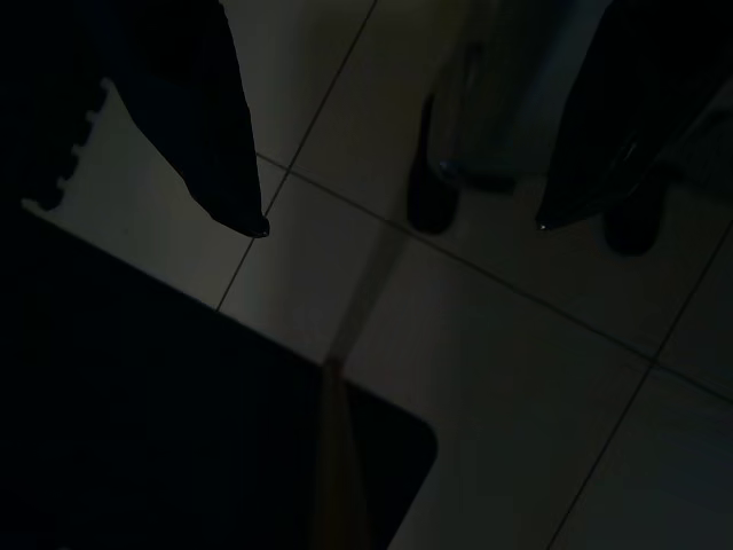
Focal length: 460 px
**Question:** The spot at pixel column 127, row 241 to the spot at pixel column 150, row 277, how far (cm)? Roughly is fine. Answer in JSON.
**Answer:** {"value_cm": 6}

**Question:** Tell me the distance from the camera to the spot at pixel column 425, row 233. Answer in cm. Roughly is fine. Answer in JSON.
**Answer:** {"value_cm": 64}

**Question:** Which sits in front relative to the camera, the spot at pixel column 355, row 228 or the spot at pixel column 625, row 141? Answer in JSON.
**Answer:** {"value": "spot at pixel column 625, row 141"}

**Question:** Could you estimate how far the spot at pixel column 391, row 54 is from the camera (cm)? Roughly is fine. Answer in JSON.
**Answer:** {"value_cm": 63}

